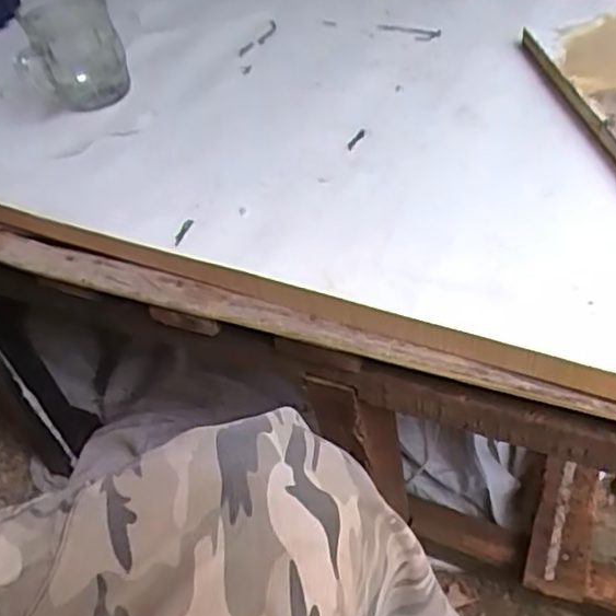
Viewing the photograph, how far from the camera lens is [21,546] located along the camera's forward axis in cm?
29.2

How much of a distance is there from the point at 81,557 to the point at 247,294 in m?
0.211

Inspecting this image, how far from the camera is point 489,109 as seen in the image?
53.5 cm

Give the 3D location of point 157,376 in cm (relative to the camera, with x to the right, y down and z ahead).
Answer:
(-20.6, 9.4, 90.8)

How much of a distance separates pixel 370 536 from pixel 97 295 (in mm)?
293

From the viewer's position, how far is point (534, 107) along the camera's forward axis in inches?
20.31

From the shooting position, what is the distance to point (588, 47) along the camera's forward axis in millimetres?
551

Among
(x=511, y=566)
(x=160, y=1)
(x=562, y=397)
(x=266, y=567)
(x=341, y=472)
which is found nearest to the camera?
(x=266, y=567)

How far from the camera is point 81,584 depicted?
0.893 feet

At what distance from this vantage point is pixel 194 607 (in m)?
0.259

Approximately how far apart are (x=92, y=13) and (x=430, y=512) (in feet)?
1.965

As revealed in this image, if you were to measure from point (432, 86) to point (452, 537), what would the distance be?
0.466 metres

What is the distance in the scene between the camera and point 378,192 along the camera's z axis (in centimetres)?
48.5

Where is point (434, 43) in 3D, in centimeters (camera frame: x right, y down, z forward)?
(13.2, -27.6, 67.5)

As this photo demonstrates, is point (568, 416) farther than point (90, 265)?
No

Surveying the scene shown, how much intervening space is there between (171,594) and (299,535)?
54 millimetres

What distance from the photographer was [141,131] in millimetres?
582

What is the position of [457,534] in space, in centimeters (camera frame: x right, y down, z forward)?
(16.2, 24.4, 70.8)

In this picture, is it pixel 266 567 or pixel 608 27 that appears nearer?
pixel 266 567

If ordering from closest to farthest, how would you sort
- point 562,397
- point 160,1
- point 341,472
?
point 341,472 < point 562,397 < point 160,1

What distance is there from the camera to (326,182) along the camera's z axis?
49.8cm

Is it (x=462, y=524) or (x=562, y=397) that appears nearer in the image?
(x=562, y=397)

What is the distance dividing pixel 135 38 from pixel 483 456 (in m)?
0.609
